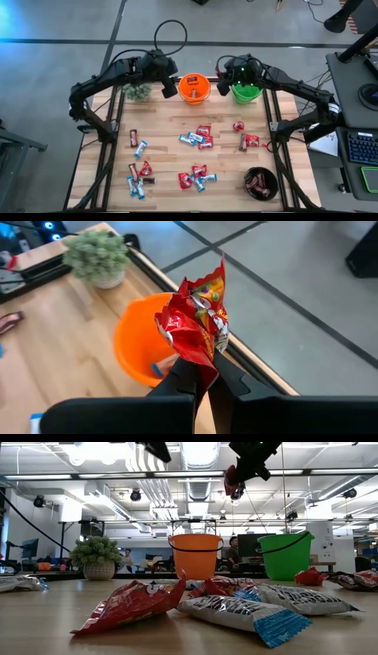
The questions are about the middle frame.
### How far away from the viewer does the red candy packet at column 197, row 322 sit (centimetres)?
I'd say 8.9 cm.

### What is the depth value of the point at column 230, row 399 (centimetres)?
Close to 6.2 cm.

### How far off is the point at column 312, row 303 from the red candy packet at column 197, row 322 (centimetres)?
Around 185.8 cm.

